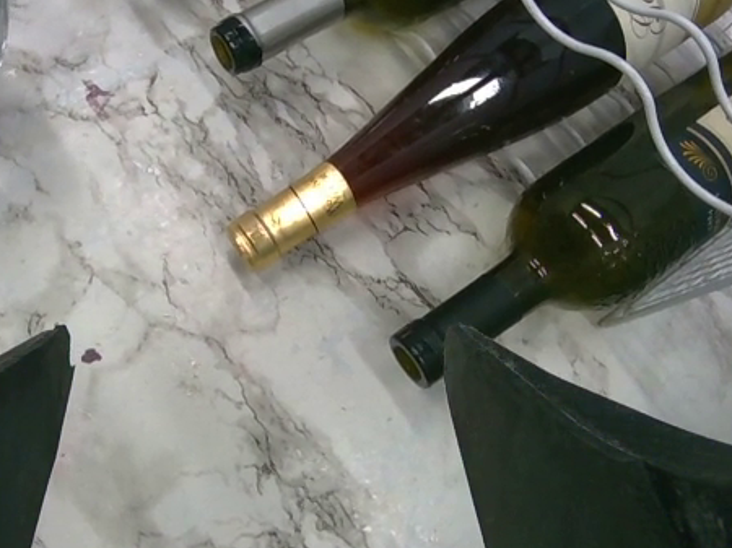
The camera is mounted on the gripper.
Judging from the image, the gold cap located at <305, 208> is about 6.3 centimeters long.
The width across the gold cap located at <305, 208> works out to 2.6 centimeters.
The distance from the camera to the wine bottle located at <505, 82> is 32.1 centimeters.
